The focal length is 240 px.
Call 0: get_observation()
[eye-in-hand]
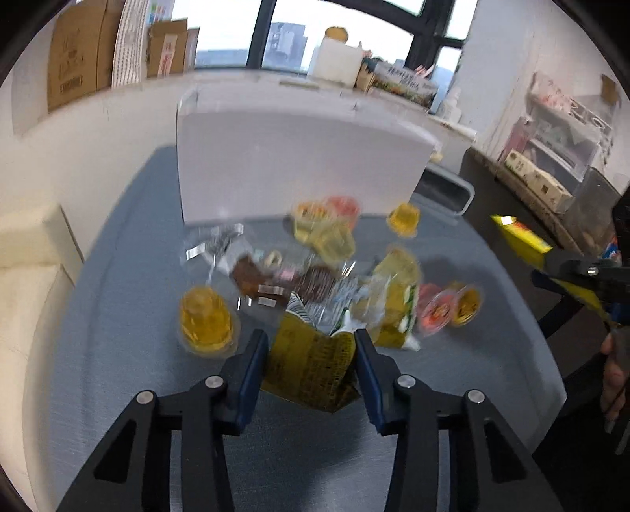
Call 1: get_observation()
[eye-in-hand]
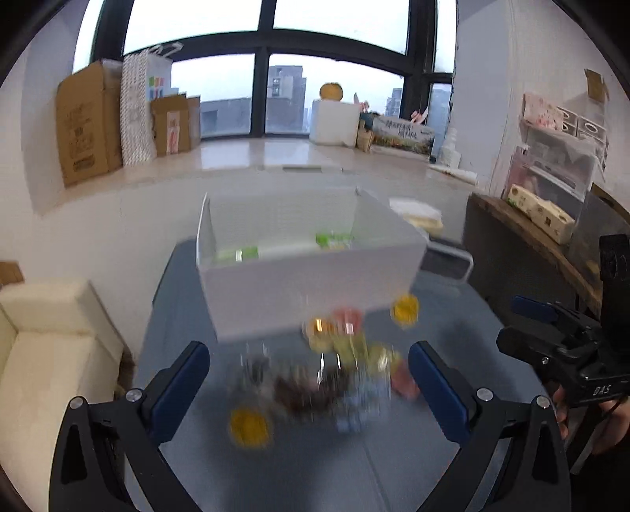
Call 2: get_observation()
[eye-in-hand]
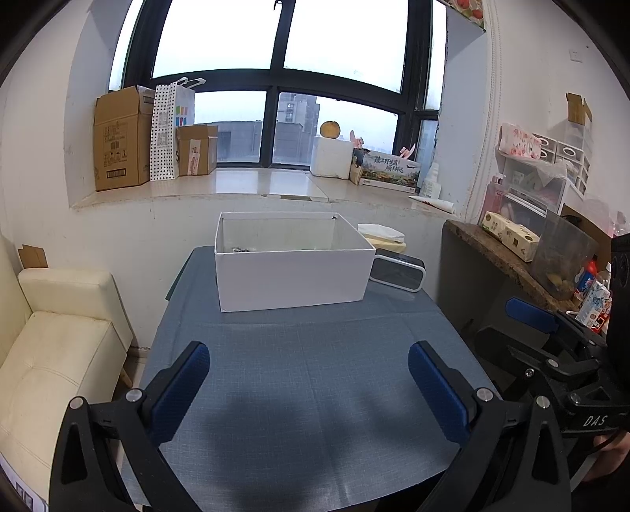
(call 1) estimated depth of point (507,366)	10.4 inches.
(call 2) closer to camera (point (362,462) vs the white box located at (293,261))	Point (362,462).
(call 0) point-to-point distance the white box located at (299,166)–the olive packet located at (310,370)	7.2 inches.
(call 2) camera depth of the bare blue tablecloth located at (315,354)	14.2 inches.
